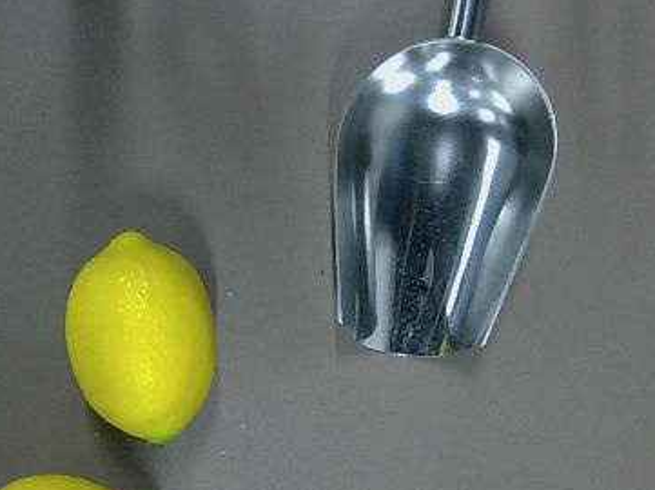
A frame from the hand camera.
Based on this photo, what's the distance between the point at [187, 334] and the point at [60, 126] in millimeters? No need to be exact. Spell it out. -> One hundred twenty-seven millimetres.
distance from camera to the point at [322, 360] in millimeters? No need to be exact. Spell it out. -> Four hundred nine millimetres.
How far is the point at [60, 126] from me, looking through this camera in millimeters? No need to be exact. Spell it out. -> Three hundred ninety-eight millimetres.
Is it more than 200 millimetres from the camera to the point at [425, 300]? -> Yes.
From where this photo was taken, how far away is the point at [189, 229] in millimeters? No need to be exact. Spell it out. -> Four hundred three millimetres.
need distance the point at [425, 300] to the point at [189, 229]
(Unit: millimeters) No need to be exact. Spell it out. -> One hundred seventeen millimetres.
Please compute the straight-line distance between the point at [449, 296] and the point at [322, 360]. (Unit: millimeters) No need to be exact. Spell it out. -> Sixty-nine millimetres.
